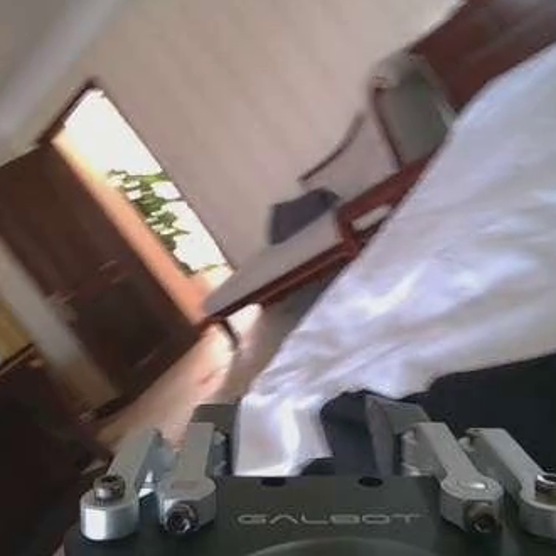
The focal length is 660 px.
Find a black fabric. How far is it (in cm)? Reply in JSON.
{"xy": [299, 213], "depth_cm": 397.1}
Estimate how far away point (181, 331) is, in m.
5.300
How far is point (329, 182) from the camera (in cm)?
405.3
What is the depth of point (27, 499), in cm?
313.3
